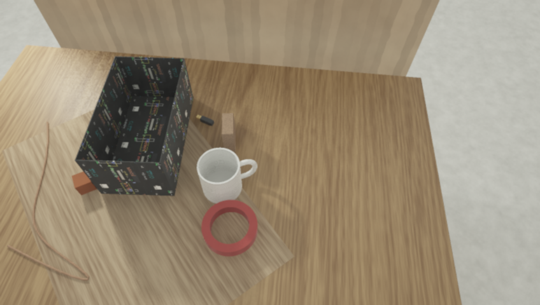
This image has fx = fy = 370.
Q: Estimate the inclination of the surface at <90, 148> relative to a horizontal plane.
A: 90°
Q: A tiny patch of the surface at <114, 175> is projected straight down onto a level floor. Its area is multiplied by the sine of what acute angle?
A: 0°
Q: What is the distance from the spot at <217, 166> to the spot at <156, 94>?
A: 28 cm
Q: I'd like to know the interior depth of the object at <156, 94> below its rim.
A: 13 cm
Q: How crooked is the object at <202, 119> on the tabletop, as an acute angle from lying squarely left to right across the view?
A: 27°
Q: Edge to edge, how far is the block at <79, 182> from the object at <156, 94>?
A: 1 cm
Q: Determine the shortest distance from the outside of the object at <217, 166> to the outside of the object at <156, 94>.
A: 6 cm
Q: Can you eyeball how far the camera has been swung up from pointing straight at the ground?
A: 34°
